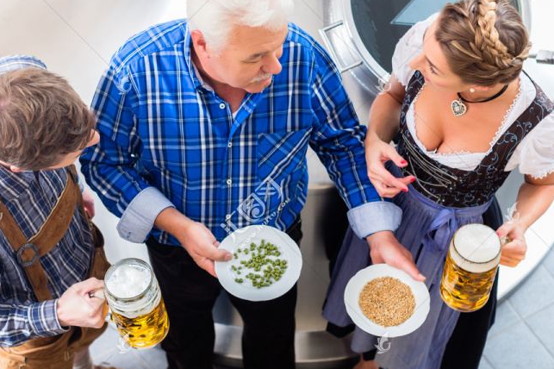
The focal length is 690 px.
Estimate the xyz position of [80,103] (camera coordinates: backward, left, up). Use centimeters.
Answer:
(-138, 39, 16)

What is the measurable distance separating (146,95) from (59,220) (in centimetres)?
36

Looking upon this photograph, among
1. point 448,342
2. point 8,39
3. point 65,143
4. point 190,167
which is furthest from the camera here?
point 8,39

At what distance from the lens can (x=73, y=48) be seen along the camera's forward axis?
2246 millimetres

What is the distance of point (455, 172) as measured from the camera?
1610mm

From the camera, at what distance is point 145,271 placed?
1416 mm

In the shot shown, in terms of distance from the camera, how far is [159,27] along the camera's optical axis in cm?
158

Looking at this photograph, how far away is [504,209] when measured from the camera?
8.19 feet

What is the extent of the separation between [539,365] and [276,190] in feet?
4.50

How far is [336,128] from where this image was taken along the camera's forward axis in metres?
1.71

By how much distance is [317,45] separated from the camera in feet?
5.38

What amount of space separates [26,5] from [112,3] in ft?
1.20

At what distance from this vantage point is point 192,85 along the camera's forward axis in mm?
1531

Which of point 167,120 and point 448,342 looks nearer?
point 167,120

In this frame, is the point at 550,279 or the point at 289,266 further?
the point at 550,279

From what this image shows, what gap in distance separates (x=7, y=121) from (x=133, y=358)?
53.9 inches

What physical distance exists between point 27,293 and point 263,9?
882 mm

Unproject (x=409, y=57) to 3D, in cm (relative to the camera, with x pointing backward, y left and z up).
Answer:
(-167, -31, 30)

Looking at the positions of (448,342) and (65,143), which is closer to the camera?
(65,143)

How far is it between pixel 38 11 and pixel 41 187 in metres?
1.09

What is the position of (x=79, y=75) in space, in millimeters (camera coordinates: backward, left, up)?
(-2190, 625, 345)

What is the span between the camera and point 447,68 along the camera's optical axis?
1.44 m

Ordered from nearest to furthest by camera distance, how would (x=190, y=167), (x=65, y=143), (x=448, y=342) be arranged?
(x=65, y=143) → (x=190, y=167) → (x=448, y=342)
